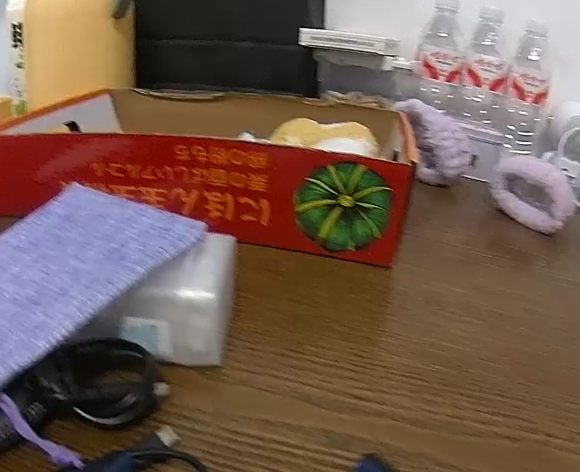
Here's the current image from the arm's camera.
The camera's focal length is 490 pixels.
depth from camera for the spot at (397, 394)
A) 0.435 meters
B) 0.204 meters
B
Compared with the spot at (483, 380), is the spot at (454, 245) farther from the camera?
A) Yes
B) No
A
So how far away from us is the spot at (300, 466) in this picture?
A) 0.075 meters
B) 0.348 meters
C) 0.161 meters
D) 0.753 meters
C
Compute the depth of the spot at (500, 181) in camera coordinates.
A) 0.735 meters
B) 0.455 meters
B
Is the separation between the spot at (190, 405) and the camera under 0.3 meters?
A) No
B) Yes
B
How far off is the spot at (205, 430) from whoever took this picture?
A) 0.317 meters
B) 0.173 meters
B
